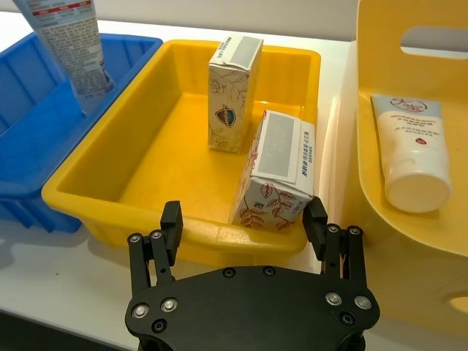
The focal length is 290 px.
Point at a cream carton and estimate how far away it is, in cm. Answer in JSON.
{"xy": [232, 91], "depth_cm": 23.4}
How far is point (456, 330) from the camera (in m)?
0.177
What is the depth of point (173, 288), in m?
0.112
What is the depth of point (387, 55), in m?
0.306
